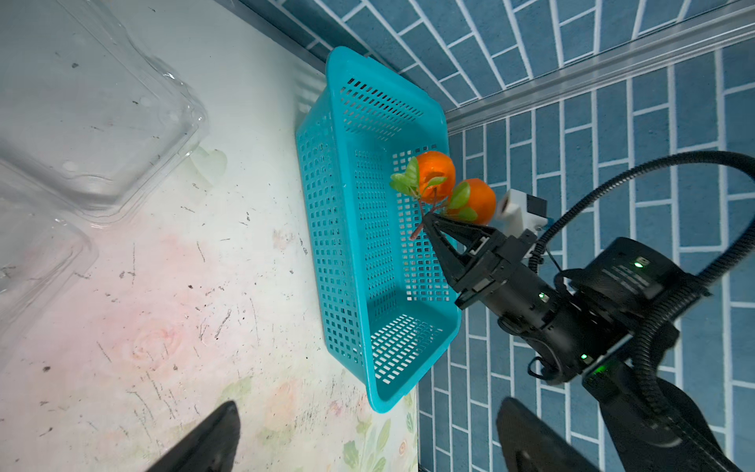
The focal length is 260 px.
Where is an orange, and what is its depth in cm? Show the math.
Location: (436, 164)
Edge pixels: (419, 178), (455, 175)
Size in the image = √((455 − 419)² + (178 − 175)²) = 36 px
Actual size ≈ 4.8 cm
Distance from the camera = focal length × actual size / size in the image = 260 × 4.8 / 36 = 34.7 cm
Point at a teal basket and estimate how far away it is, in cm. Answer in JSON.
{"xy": [373, 122], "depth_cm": 38.5}
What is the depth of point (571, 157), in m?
0.444
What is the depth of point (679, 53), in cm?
36.1
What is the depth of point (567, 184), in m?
0.448
